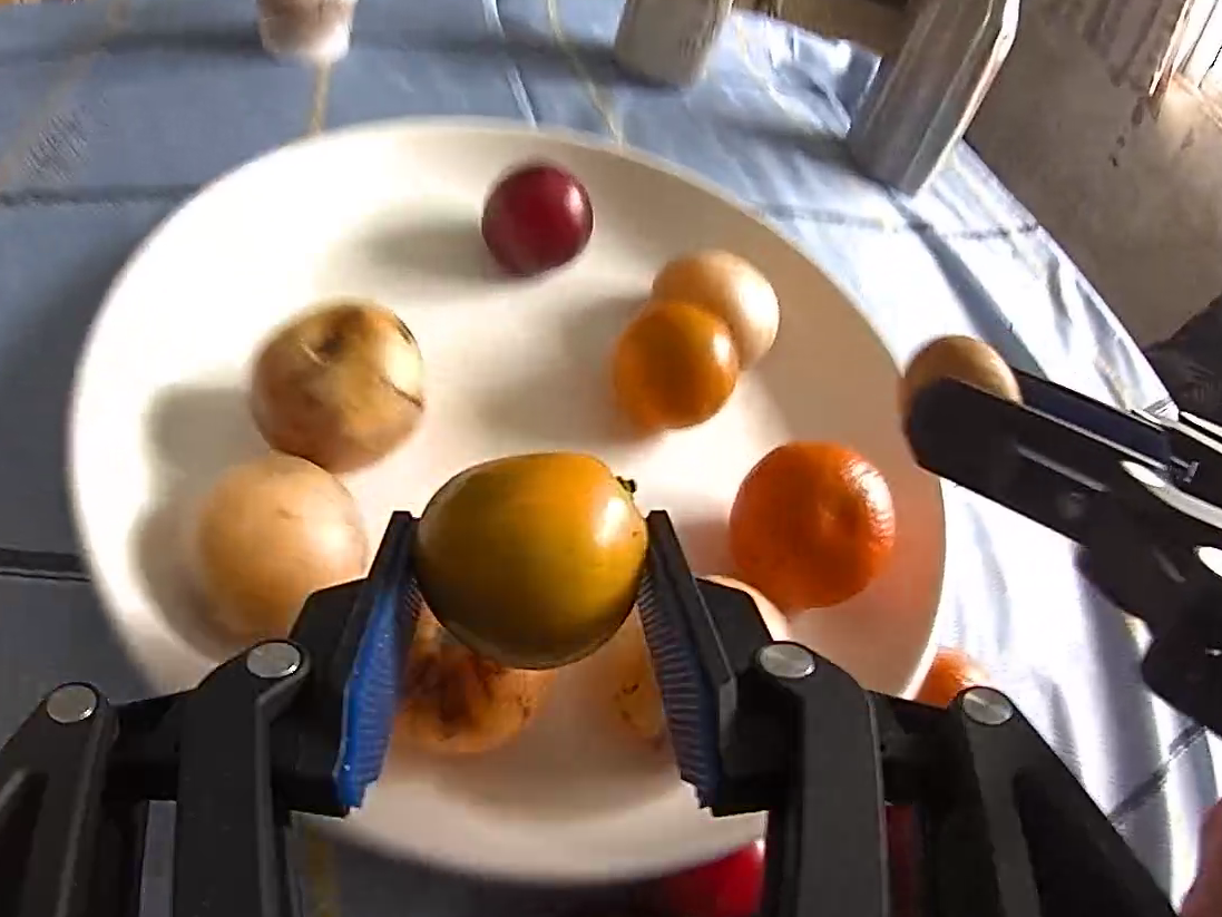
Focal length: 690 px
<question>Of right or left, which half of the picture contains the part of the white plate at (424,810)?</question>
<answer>left</answer>
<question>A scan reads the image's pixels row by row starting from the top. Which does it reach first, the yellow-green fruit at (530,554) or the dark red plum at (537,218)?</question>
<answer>the dark red plum</answer>
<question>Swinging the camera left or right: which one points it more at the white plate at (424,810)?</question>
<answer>left</answer>
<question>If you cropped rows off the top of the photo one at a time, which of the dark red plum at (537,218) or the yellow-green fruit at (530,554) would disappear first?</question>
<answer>the dark red plum</answer>
